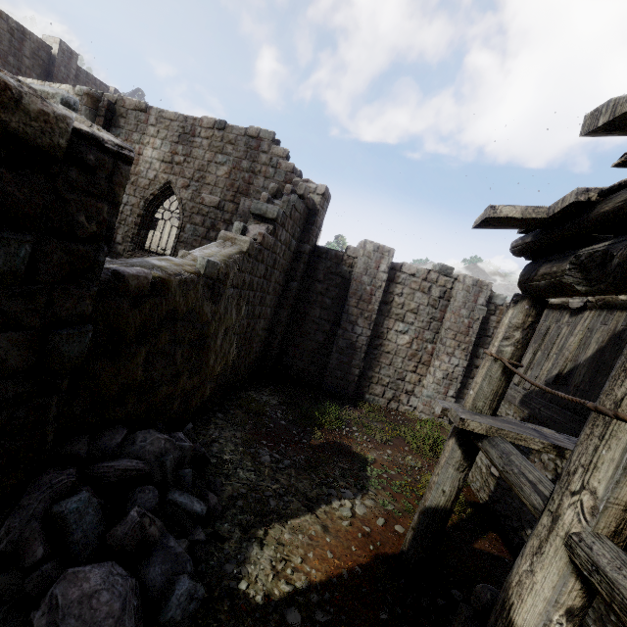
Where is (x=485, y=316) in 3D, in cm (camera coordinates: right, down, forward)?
(726, 14, 1323)

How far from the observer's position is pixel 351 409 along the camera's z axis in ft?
38.9

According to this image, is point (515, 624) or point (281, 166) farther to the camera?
point (281, 166)

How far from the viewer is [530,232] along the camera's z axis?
4.24 meters

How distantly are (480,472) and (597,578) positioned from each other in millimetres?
6958

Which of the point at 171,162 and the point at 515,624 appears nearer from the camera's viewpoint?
the point at 515,624

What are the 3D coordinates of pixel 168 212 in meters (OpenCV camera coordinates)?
(-9.92, -6.91, 21.38)

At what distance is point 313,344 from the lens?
1300 cm

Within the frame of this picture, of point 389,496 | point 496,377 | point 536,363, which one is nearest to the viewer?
point 496,377

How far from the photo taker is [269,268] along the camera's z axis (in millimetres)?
9586

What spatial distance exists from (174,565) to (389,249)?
11270 millimetres

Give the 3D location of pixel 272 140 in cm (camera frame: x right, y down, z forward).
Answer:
(-154, -655, 1188)

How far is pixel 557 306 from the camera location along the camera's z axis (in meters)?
7.19

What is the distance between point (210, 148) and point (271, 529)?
42.0 ft

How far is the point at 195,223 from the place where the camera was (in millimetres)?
12445

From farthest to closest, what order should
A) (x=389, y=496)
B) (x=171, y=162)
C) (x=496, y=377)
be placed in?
(x=171, y=162) → (x=389, y=496) → (x=496, y=377)

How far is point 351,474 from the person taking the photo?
23.3 ft

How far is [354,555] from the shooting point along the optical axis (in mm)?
4754

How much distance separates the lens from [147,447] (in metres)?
4.64

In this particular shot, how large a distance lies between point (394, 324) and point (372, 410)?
3598mm

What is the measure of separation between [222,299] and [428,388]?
9639 millimetres

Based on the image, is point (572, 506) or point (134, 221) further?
point (134, 221)

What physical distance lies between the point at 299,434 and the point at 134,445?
4557 mm
